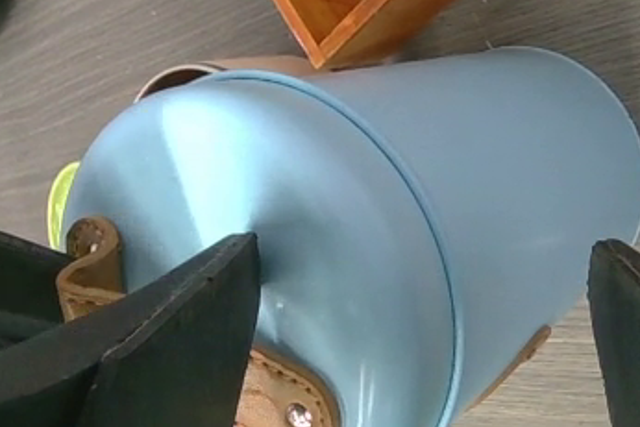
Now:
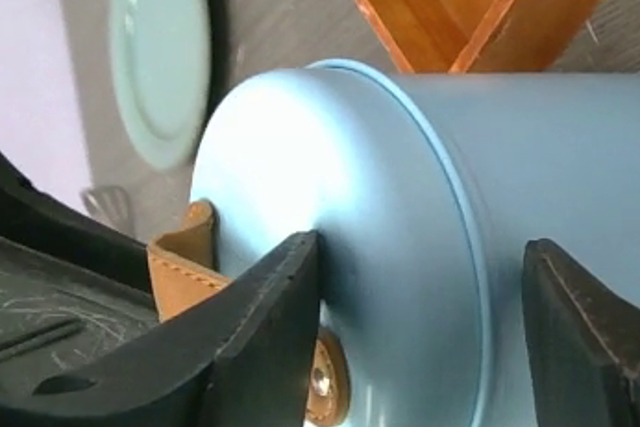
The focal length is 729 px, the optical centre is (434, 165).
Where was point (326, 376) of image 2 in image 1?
[311, 411]
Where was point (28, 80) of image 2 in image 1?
out of view
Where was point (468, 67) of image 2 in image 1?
[364, 22]
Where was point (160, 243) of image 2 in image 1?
moved
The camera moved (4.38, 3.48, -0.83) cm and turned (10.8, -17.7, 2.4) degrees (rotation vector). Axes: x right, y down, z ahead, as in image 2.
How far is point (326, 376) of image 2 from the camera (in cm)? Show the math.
Match in image 1: (311, 411)
Lens distortion: small
With the camera's turn undone = (311, 411) rotated by (-10.8, 17.7, -2.4) degrees = (552, 577)
Disparity in x = 552 - 326 = 226 px
Pixels from centre = 552 - 434 = 118 px
Depth = (focal length · move right - pixels from centre · move ahead) / disparity = (729 · 4.38 - 118 · (-0.83)) / 226 = (3193.02 - (-97.94)) / 226 = 3290.96 / 226 = 14.6 cm
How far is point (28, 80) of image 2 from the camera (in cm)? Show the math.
Match in image 1: out of view, so can't triangulate
Depth by eye ≈ 88.6 cm
